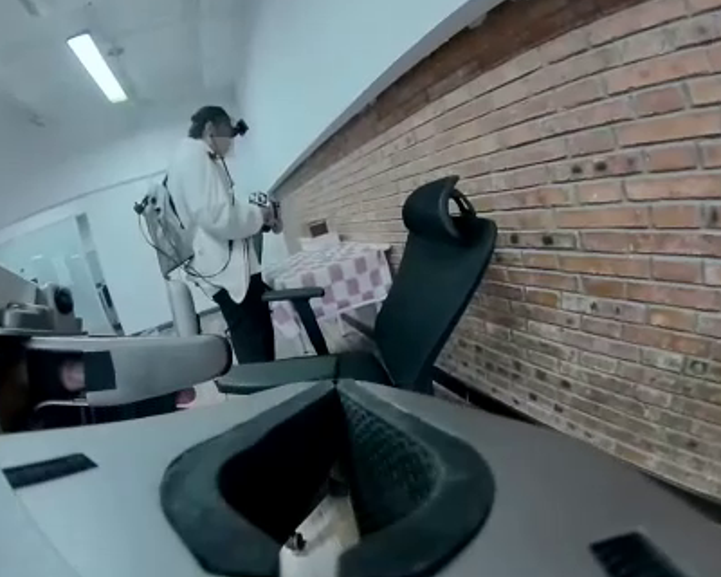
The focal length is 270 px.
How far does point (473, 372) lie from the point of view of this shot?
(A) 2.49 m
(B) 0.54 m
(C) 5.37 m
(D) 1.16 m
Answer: (D)
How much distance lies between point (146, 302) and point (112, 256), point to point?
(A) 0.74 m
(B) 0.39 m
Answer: (A)
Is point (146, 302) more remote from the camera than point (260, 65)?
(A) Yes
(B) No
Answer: (A)
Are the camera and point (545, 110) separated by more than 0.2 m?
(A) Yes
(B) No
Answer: (A)
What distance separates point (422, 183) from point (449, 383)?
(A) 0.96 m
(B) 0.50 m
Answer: (A)
